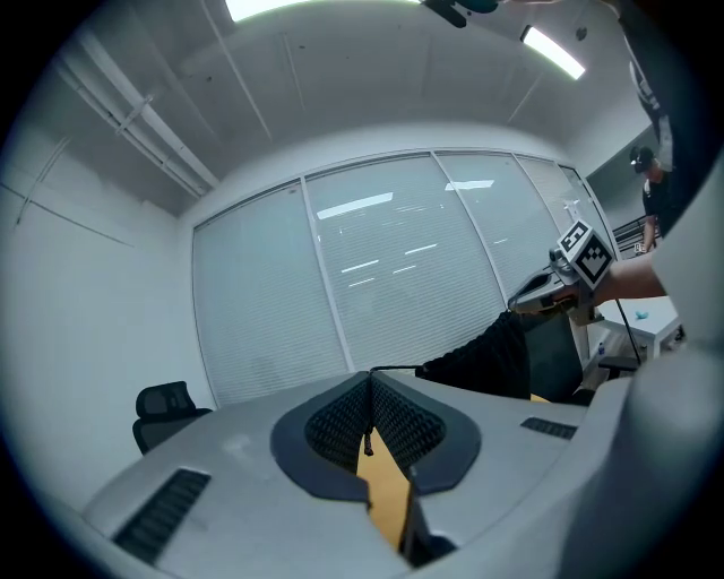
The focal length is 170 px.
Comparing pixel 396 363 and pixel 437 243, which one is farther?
pixel 437 243

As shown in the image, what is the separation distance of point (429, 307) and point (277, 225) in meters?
1.137

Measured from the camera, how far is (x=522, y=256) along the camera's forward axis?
1015mm

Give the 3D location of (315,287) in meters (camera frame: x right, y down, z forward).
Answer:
(-0.295, -0.005, 1.005)

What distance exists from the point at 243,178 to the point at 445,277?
5.897 ft

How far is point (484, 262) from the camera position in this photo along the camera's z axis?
1012 mm

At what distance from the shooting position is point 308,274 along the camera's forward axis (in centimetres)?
101.9

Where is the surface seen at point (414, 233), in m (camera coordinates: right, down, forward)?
(0.326, -0.356, 1.050)

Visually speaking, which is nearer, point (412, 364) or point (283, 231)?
point (412, 364)

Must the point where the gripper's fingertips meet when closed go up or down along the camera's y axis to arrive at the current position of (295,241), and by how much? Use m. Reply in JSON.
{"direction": "up", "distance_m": 0.364}

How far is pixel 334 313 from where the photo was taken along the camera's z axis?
97.2cm

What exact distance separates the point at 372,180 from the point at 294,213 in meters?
0.611

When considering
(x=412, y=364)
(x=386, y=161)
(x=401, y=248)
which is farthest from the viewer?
(x=386, y=161)

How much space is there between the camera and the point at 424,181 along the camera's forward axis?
112.3cm

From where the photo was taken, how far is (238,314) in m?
0.980

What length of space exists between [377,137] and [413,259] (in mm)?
1185

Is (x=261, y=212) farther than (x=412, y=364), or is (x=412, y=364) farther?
(x=261, y=212)

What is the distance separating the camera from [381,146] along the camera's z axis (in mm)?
1190

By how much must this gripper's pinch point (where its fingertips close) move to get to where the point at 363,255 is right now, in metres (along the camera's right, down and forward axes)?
(-0.010, -0.259, 0.921)

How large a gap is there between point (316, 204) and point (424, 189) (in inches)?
31.14

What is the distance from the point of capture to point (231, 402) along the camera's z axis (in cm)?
88.2

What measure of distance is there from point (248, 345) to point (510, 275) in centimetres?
184.2

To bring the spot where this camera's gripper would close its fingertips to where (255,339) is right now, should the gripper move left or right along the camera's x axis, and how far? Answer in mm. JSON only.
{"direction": "left", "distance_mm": 699}

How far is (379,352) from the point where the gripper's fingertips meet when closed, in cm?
88.4

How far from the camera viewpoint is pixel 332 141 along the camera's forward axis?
1201 mm

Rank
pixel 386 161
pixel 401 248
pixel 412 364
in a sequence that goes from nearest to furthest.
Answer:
pixel 412 364 → pixel 401 248 → pixel 386 161

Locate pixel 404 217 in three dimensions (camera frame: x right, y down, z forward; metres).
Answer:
(0.268, -0.472, 1.070)
